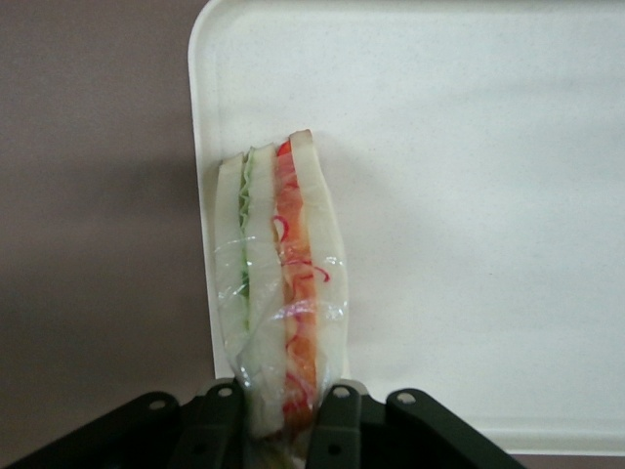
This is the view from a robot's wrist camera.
Depth to the spot at (332, 135), please. Use mm. Reply in plain English. Answer: Its depth is about 195 millimetres.
Answer this for the image: the sandwich at (277, 292) closer to the camera than the spot at (210, 184)? Yes or no? Answer: yes
How far into the scene is the brown table at (88, 244), counting from the camera? Use mm. Reply in plain English. Answer: Depth: 220 millimetres.
How far apart are the tray at (469, 195) and the spot at (257, 139) in real space, point to point? Use mm. Reply in plain English. Answer: 118 millimetres
